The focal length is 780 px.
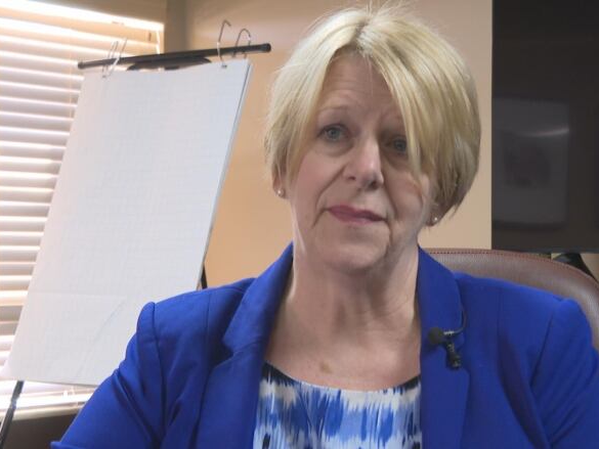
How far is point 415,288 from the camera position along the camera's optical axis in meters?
1.07

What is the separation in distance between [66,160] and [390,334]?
4.85 feet

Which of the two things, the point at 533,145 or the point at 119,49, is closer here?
the point at 533,145

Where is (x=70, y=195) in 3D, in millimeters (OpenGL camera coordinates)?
(-637, 80, -2184)

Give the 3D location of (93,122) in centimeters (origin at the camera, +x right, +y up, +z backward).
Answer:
(-59, 29, -225)

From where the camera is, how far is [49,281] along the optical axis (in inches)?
83.0

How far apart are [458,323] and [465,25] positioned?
1.32m

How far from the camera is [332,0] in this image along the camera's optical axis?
2456mm

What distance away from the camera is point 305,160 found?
982 mm

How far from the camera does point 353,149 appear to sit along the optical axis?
0.96m

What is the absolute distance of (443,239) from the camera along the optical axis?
2165 mm

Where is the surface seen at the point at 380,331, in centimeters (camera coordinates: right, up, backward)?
(11, -14, -104)

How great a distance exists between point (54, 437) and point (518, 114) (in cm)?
185

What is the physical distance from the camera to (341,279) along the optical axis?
1014mm

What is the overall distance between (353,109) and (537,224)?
1032 millimetres

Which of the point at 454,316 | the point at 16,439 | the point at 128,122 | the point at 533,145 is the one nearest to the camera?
the point at 454,316

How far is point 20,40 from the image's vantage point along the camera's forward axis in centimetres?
268

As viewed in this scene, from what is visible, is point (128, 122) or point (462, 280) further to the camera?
point (128, 122)

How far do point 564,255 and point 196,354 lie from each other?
1.09 m

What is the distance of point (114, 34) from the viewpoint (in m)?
2.87

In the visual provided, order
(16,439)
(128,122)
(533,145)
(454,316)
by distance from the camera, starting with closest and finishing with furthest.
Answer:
(454,316)
(533,145)
(128,122)
(16,439)

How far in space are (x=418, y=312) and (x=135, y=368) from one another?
39 cm
